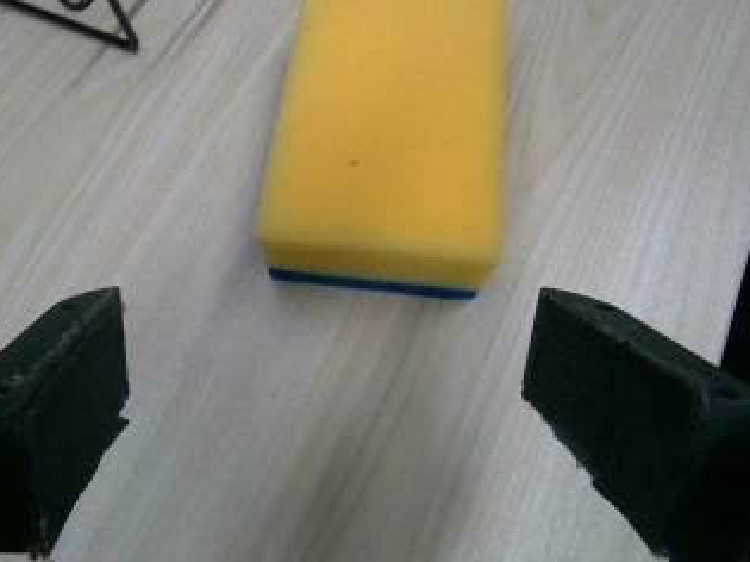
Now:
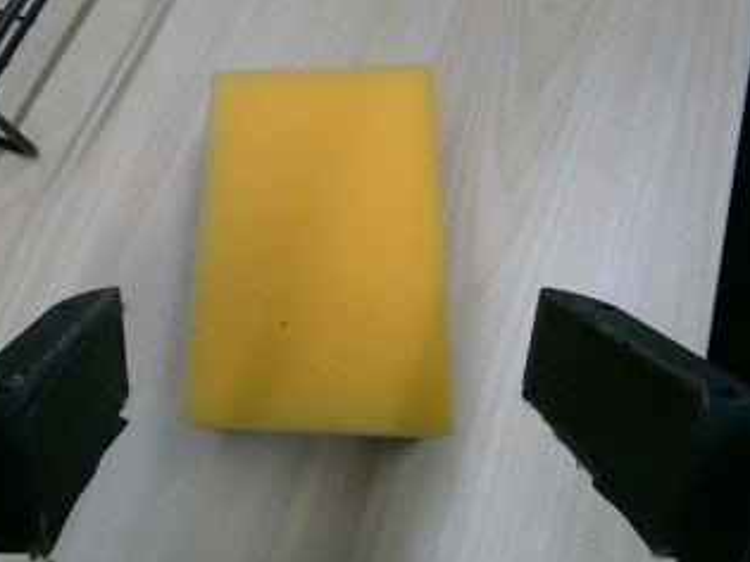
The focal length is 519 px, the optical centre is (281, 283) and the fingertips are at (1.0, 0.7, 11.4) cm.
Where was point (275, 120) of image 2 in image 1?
[360, 7]
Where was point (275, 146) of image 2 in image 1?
[358, 27]
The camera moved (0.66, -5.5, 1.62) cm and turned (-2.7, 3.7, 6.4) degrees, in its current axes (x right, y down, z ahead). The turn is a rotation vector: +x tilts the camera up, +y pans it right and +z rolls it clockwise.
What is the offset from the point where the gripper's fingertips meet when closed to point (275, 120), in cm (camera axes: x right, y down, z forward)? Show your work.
Match in image 1: (360, 7)
Lens distortion: small
Without the rotation = (360, 7) rotated by (2.7, -3.7, -6.4) degrees = (295, -29)
Shift in y = -29 - 120 = -149 px
Pixels from centre = -29 - 283 = -312 px
Depth = (focal length * move down - pixels from centre * move ahead) / shift = (519 * (-5.5) - (-312) * 1.62) / (-149) = (-2854.5 - (-505.44)) / (-149) = -2349.06 / (-149) = 15.8 cm
Right of the camera = (x - centre x) * depth / focal length = (275 - 281) * 15.8 / 519 = -0.2 cm
Down from the camera = (y - centre y) * depth / focal length = (120 - 283) * 15.8 / 519 = -5.0 cm
From the fingertips = (right, down, depth) - fingertips = (-0.2, -5.0, 15.8) - (1.0, 0.7, 11.4) = (-1.2, -5.7, 4.4) cm
Between the fingers? no
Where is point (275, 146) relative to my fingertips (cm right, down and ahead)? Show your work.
Match in image 1: (358, 27)
Lens distortion: small
Without the rotation = (358, 27) rotated by (2.7, -3.7, -6.4) degrees = (295, -8)
Shift in y = -8 - 146 = -154 px
Pixels from centre = -8 - 283 = -291 px
Depth = (focal length * move down - pixels from centre * move ahead) / shift = (519 * (-5.5) - (-291) * 1.62) / (-154) = (-2854.5 - (-471.42)) / (-154) = -2383.08 / (-154) = 15.5 cm
Right of the camera = (x - centre x) * depth / focal length = (275 - 281) * 15.5 / 519 = -0.2 cm
Down from the camera = (y - centre y) * depth / focal length = (146 - 283) * 15.5 / 519 = -4.1 cm
From the fingertips = (right, down, depth) - fingertips = (-0.2, -4.1, 15.5) - (1.0, 0.7, 11.4) = (-1.2, -4.8, 4.1) cm
Between the fingers? no
